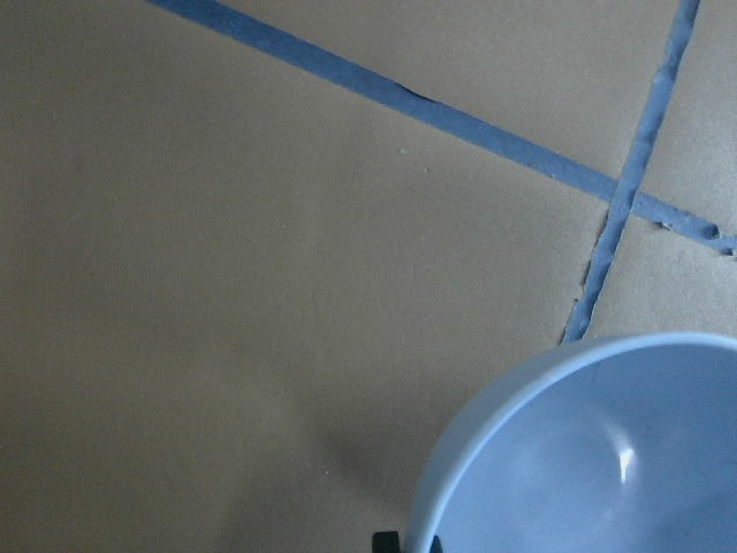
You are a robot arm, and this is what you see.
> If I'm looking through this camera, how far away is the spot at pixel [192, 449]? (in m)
It's about 0.194 meters away.
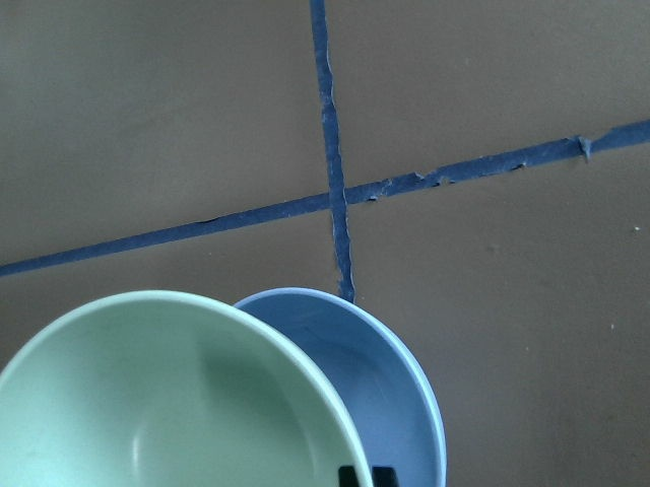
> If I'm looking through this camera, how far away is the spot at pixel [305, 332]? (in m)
It's about 0.247 meters away.
